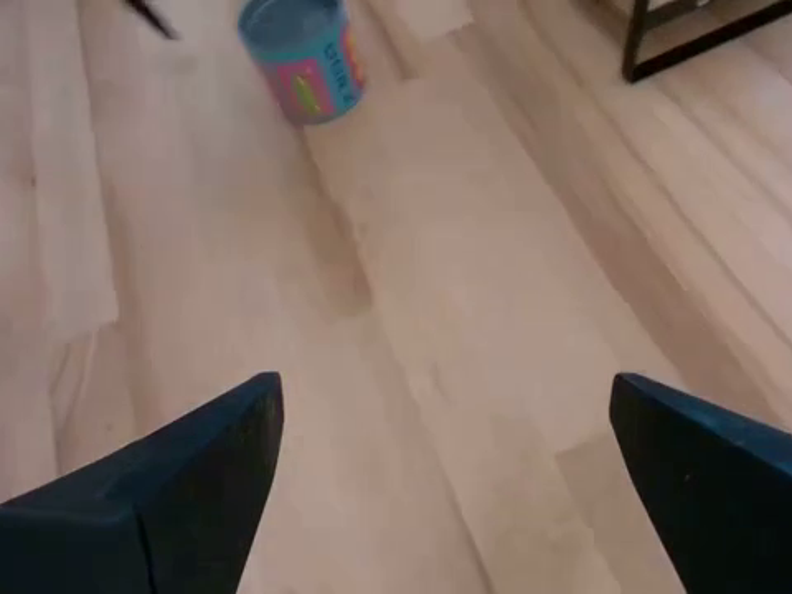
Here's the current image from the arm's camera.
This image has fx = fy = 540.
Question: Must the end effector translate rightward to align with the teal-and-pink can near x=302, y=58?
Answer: no

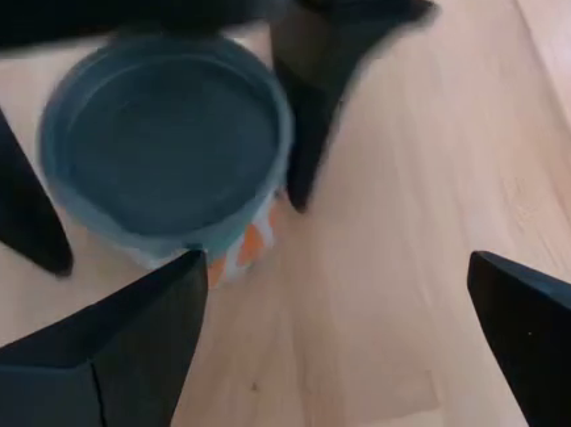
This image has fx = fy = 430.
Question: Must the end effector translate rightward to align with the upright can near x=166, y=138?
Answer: no

